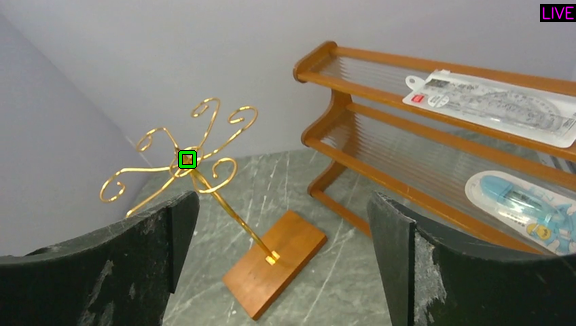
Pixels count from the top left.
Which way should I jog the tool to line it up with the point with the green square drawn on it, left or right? left
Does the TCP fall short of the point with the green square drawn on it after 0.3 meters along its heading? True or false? false
